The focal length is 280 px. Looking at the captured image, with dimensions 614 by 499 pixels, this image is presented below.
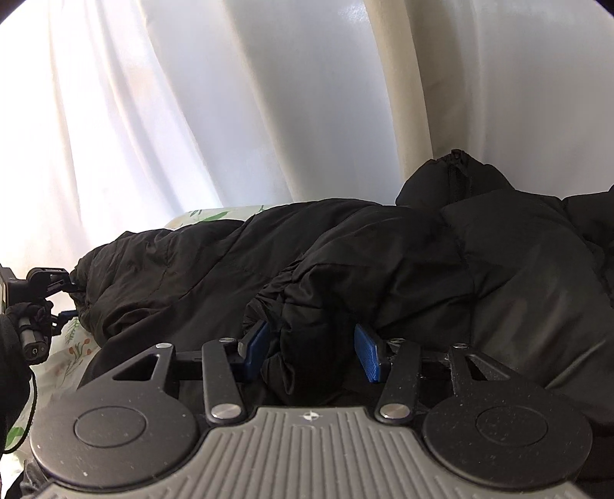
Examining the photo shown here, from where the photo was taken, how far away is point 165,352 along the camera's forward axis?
3.20 inches

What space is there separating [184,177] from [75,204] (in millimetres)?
377

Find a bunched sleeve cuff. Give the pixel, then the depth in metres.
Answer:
(307,307), 0.134 metres

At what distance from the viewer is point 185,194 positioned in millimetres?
682

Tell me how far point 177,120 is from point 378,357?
2.090ft

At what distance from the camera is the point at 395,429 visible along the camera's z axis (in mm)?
50

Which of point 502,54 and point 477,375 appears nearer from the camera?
point 477,375

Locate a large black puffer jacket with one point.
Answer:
[384,269]

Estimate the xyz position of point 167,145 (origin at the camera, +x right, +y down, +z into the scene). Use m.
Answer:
(-0.322, -0.279, 0.596)

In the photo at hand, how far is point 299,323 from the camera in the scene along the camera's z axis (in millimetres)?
131

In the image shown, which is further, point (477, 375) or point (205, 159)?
point (205, 159)

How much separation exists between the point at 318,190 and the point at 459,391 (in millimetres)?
489

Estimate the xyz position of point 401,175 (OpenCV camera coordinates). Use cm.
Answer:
(15.6, -13.7, 42.2)

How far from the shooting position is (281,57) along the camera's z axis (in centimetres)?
37.0

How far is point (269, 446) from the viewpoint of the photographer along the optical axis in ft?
0.155

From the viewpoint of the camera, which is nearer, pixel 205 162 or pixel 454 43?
pixel 454 43

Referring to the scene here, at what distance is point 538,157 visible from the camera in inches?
11.87

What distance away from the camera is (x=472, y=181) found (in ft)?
0.834

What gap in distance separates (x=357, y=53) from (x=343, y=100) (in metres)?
0.080
